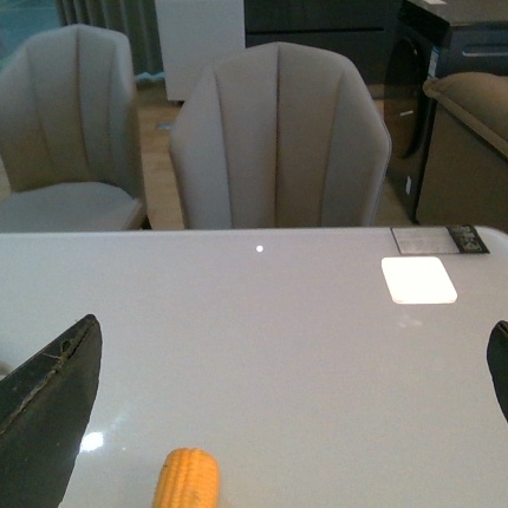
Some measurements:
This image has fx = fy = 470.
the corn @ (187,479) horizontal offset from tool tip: 0.062 m to the left
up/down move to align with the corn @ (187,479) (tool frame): 0.286 m down
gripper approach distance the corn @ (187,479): 0.145 m
